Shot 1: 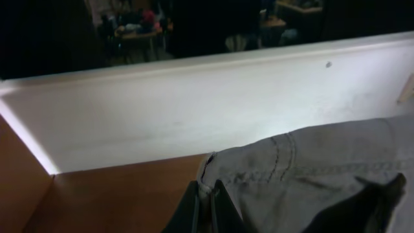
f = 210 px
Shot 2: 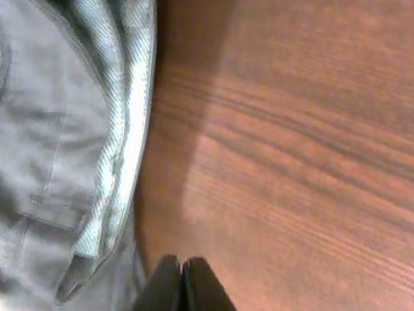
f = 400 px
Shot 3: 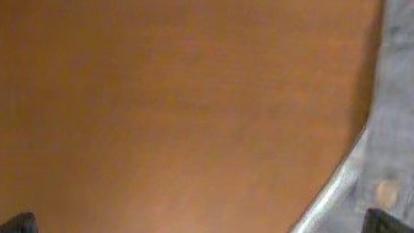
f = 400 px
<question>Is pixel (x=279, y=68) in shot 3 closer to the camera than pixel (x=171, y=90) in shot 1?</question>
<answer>Yes.</answer>
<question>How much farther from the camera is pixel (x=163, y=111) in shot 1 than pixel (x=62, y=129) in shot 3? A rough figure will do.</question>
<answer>0.31m.</answer>
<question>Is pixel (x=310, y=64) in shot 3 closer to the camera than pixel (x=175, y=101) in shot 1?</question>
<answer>Yes.</answer>
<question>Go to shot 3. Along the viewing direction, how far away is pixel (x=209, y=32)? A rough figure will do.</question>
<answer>0.37m.</answer>
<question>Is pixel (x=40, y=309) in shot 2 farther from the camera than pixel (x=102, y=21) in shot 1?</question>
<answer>No.</answer>
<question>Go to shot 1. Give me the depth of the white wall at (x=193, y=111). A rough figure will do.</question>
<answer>0.75m.</answer>
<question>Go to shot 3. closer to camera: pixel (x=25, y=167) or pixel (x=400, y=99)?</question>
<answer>Pixel (x=400, y=99).</answer>
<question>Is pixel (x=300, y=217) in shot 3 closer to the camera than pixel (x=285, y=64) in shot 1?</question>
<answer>Yes.</answer>
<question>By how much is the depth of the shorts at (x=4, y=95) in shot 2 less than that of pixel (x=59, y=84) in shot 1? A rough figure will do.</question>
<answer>0.38m.</answer>
